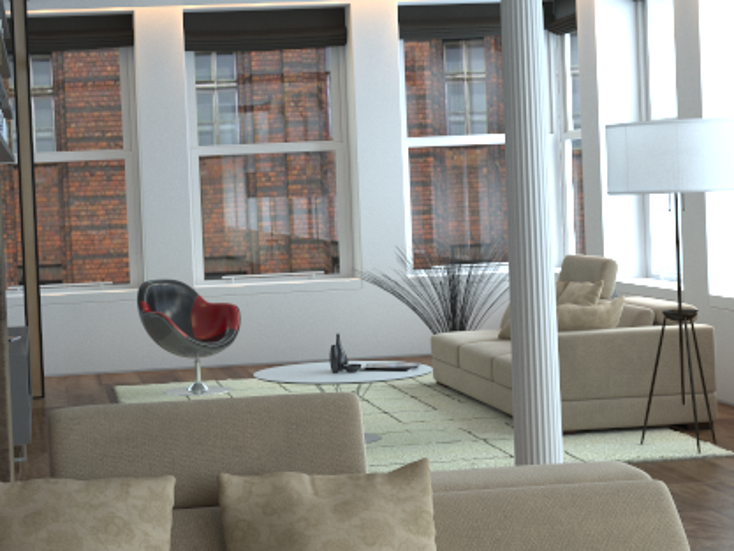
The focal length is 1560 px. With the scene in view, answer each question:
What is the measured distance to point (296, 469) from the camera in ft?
12.7

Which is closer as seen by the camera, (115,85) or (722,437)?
(722,437)

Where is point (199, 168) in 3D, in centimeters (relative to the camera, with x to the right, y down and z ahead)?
(-143, -92, 1325)

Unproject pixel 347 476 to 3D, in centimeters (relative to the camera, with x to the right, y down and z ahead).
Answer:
(-5, 49, 384)

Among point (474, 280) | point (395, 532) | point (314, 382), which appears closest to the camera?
point (395, 532)

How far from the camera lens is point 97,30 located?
508 inches

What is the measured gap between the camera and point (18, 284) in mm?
12976

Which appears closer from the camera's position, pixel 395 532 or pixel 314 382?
pixel 395 532

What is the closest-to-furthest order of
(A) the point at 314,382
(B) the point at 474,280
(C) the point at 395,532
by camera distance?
(C) the point at 395,532, (A) the point at 314,382, (B) the point at 474,280

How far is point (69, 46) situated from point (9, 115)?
7.95 feet

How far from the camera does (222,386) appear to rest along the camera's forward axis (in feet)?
37.9

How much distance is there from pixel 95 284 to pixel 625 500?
955 cm

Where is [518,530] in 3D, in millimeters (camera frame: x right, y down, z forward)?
(365, 624, 3901)

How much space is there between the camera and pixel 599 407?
29.3ft

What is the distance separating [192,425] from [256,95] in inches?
382

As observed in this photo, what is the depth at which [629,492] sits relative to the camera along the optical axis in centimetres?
401

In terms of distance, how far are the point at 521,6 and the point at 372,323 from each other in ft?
24.1

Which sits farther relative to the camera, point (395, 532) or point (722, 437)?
point (722, 437)

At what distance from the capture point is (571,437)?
29.0 feet

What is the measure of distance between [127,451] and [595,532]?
117cm

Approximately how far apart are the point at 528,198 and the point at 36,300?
603cm

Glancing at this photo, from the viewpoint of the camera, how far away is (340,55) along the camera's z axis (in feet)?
44.1

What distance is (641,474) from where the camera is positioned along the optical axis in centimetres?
414
